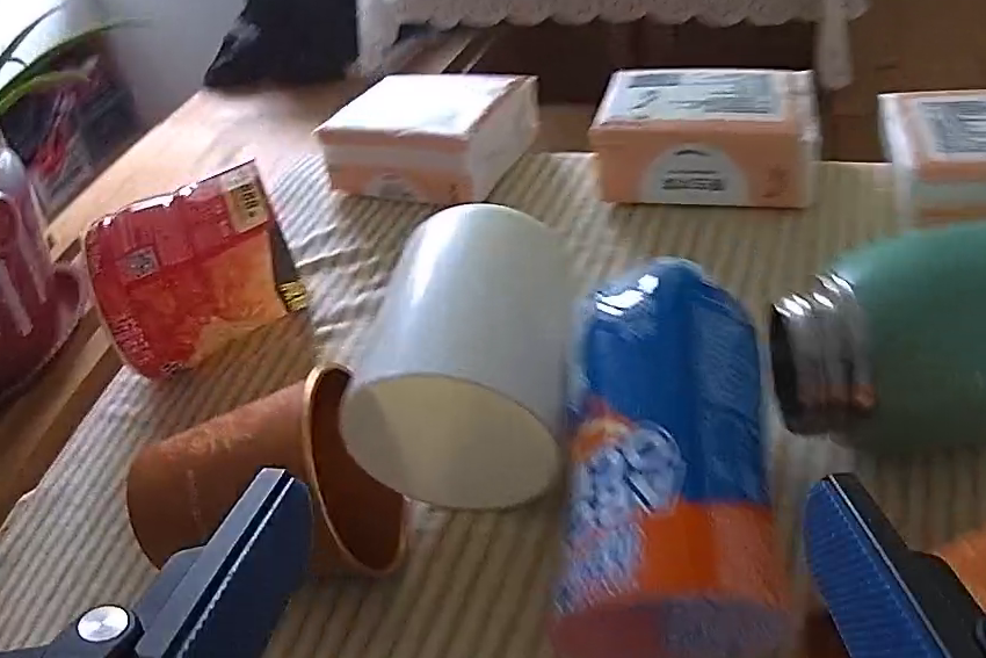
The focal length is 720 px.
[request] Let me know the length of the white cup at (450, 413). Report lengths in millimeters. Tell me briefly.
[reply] Along its longest axis, the white cup at (450, 413) measures 111 millimeters.
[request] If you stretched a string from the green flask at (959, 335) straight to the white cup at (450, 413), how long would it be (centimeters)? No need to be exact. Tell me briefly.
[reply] Going straight from the green flask at (959, 335) to the white cup at (450, 413) covers 16 centimeters.
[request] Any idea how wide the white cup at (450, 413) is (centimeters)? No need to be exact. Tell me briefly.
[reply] The physical width of the white cup at (450, 413) comes out to 6 centimeters.
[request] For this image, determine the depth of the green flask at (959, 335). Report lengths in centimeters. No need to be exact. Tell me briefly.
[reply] The camera is separated from the green flask at (959, 335) by 19 centimeters.
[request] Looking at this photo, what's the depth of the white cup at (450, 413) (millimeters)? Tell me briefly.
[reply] The z-distance from the camera to the white cup at (450, 413) is 214 millimeters.
